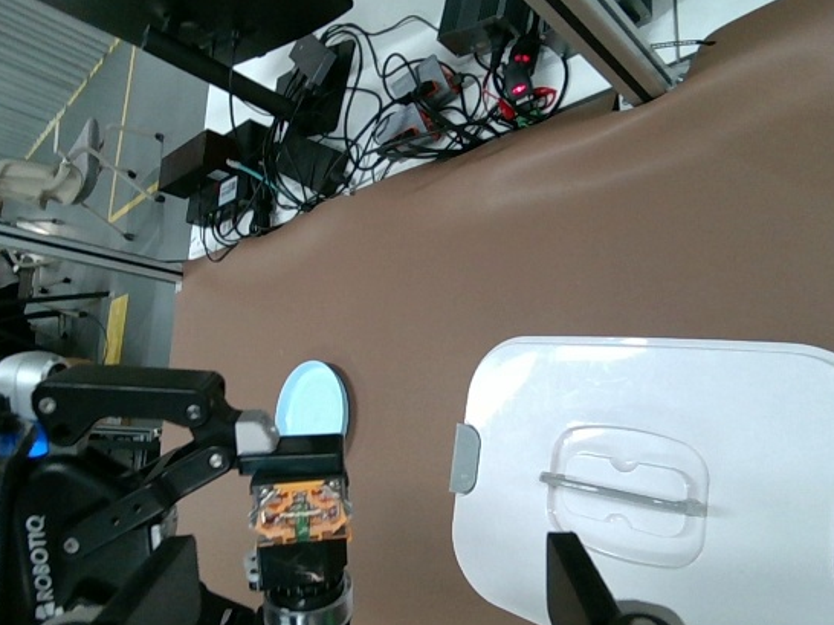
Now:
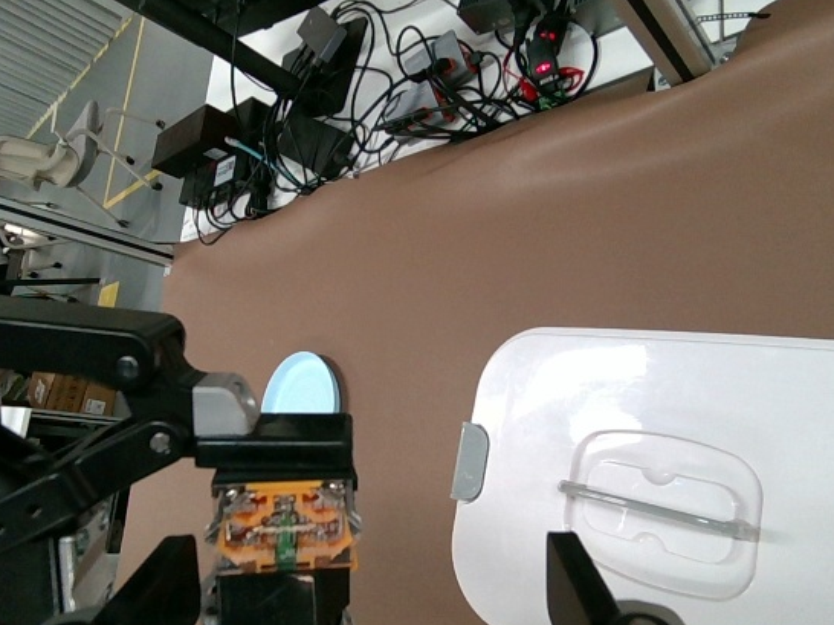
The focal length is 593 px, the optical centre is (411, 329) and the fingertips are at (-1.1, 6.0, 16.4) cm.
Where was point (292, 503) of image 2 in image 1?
[305, 496]
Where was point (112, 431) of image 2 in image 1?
[181, 453]
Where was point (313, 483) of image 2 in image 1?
[318, 482]
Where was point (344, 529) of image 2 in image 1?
[340, 512]
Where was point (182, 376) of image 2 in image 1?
[228, 416]
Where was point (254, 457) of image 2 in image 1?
[277, 467]
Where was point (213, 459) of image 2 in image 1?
[250, 469]
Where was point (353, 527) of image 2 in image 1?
[346, 511]
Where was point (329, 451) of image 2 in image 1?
[327, 460]
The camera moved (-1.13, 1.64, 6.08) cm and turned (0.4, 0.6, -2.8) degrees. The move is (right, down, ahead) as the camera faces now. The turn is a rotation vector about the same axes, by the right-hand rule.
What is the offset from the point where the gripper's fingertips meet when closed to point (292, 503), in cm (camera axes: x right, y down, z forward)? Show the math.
Match in image 1: (305, 496)
Lens distortion: small
With the camera's turn undone = (305, 496) rotated by (-0.4, -0.6, 2.8) degrees = (290, 495)
Parallax in y = 495 - 503 = -8 px, too small to triangulate
Depth by eye: about 14.4 cm
Right of the camera = (x - centre x) * depth / focal length = (292 - 411) * 14.4 / 593 = -2.9 cm
Down from the camera = (y - centre y) * depth / focal length = (503 - 329) * 14.4 / 593 = 4.2 cm
Offset = (right, down, depth) - fingertips = (-2.9, 4.2, 14.4) - (-1.1, 6.0, 16.4) = (-1.8, -1.8, -2.0) cm
Between the fingers? no
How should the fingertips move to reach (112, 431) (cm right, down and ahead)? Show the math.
Match in image 1: (181, 453)
Lens distortion: small
With the camera's turn undone = (181, 453) rotated by (-0.4, -0.6, 2.8) degrees = (168, 446)
Parallax in x = 168 - 112 = 56 px
Pixels from centre = 168 - 411 = -243 px
Depth = (focal length * move right - pixels from centre * move ahead) / parallax = (593 * (-1.13) - (-243) * 6.08) / 56 = (-670.09 - (-1477.44)) / 56 = 807.35 / 56 = 14.4 cm
Right of the camera = (x - centre x) * depth / focal length = (112 - 411) * 14.4 / 593 = -7.3 cm
Down from the camera = (y - centre y) * depth / focal length = (431 - 329) * 14.4 / 593 = 2.5 cm
Offset = (right, down, depth) - fingertips = (-7.3, 2.5, 14.4) - (-1.1, 6.0, 16.4) = (-6.2, -3.5, -2.0) cm
Between the fingers? no
